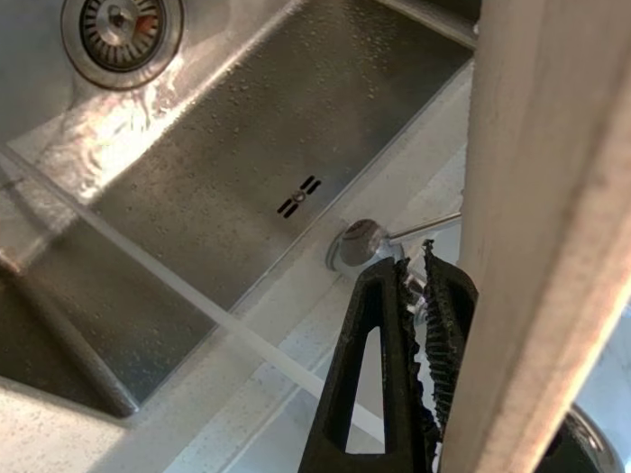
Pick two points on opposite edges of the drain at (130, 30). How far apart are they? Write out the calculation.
Real size ≈ 10.9 cm
Endpoints: (62, 30), (181, 30)
Apparent size = 181 - 62 = 119 px
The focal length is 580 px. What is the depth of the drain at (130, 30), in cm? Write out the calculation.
Depth = focal length · real size / apparent size = 580 · 10.9 / 119 = 53.1 cm
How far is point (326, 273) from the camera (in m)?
0.578
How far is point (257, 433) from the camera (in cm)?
58.2
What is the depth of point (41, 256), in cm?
56.8
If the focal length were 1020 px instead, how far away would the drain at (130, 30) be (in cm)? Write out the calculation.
Depth = focal length · real size / apparent size = 1020 · 10.9 / 119 = 93.4 cm
